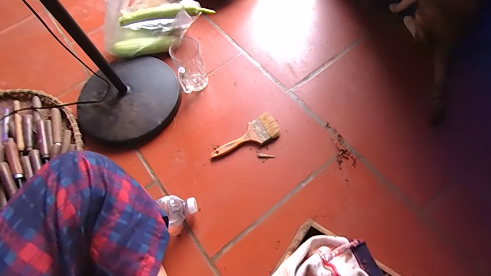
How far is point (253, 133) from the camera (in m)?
0.618
